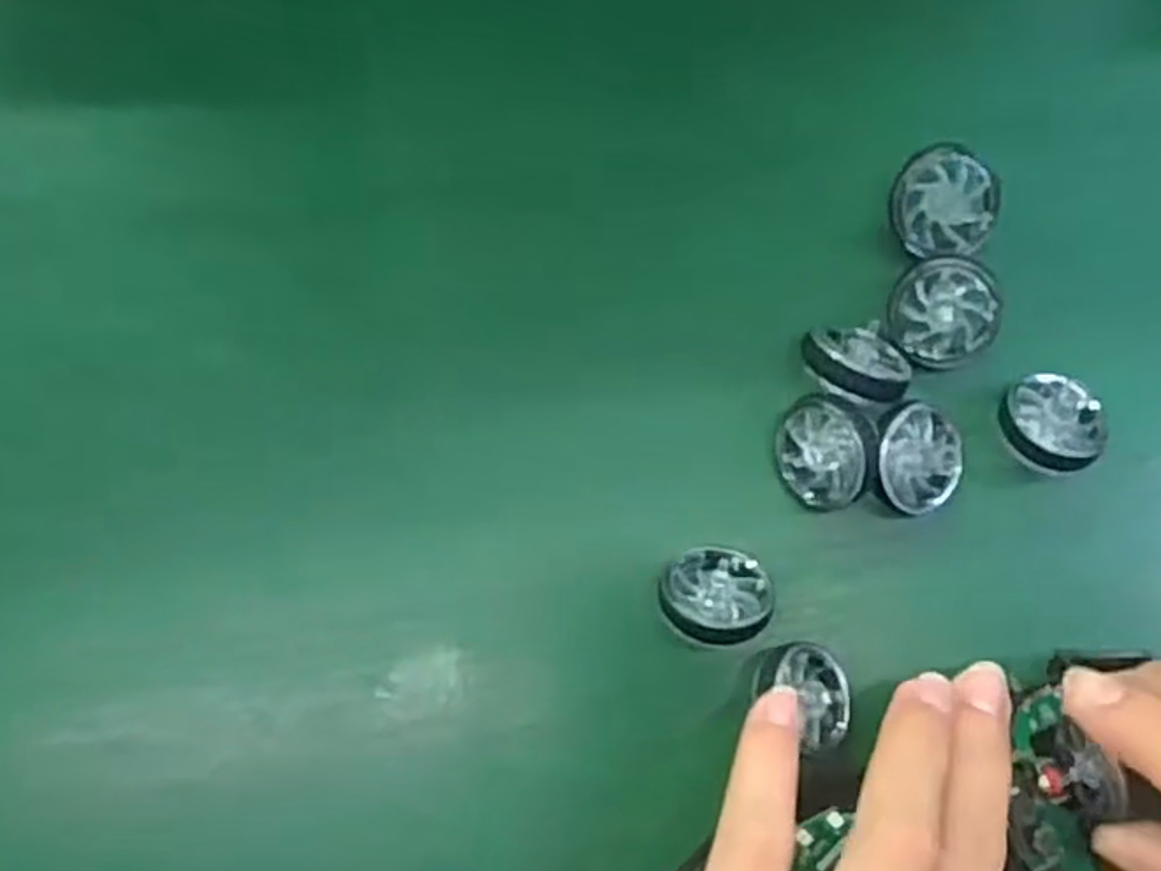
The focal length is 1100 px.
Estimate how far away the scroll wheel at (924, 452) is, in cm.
26.0
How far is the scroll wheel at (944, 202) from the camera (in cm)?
26.6
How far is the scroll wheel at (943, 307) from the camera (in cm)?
26.2
